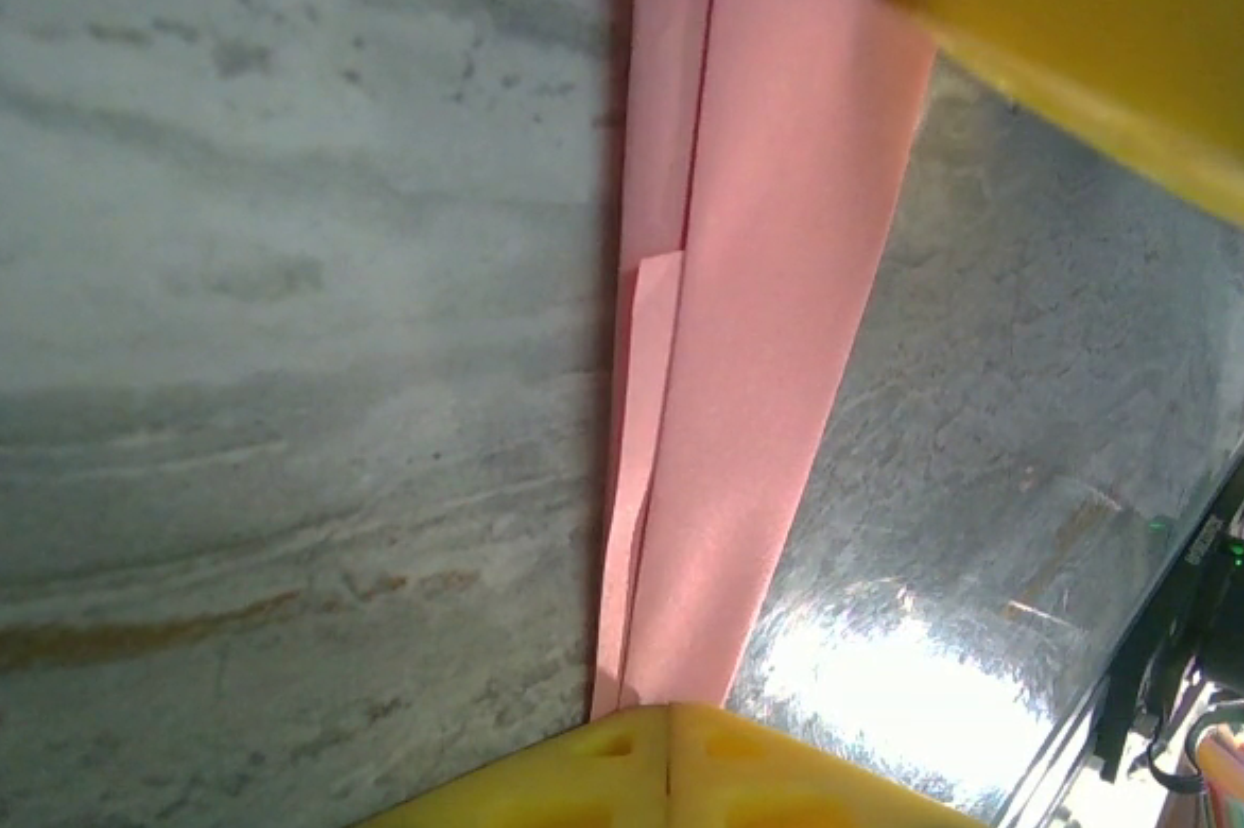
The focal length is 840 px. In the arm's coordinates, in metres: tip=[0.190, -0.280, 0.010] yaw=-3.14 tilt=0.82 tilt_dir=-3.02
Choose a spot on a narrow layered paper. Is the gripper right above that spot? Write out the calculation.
Narrow layered paper: at (756, 247)
Going straight down, the gripper lands at: (649, 744)
Error right in the picture: about 0.013 m
Error up in the picture: about 0.054 m
Picture right, in the arm's axes = (cos(yaw), sin(yaw)) = (cos(-3.14), sin(-3.14)) = (-1.000, -0.002)
Picture up, in the arm's axes = (-sin(yaw), cos(yaw)) = (0.002, -1.000)
Move = error right * picture right + error up * picture up = 0.013 * (-1.000, -0.002) + 0.054 * (0.002, -1.000) = (-0.013, -0.054) m
Target = tip + move = (0.190, -0.280) + (-0.013, -0.054) = (0.177, -0.334) m
Distance to move = sqrt((-0.013)^2 + (-0.054)^2) = 0.056 m
Lined up (within 0.02 m)? 0.056 >= 0.02, so no
